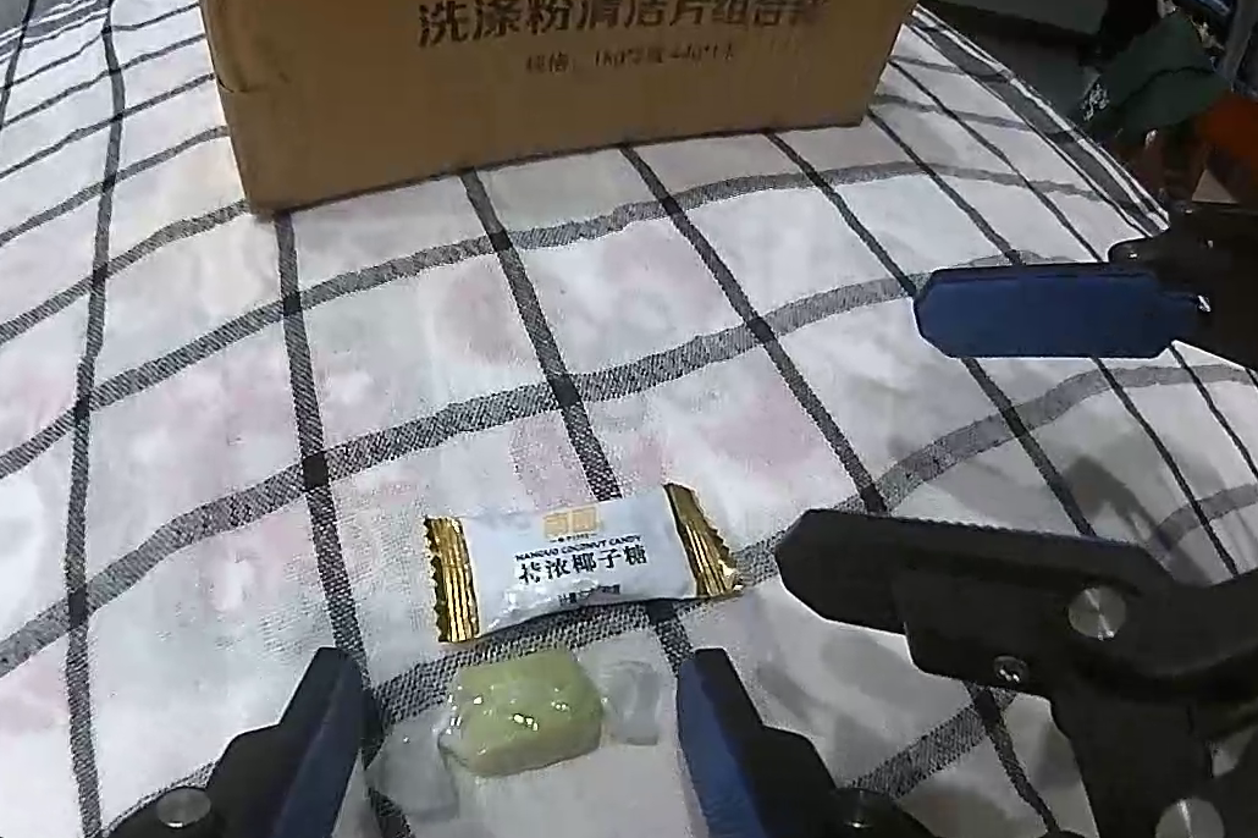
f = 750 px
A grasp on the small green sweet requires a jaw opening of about 2.8 cm.
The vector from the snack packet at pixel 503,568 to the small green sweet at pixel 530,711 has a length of 2.9 cm.
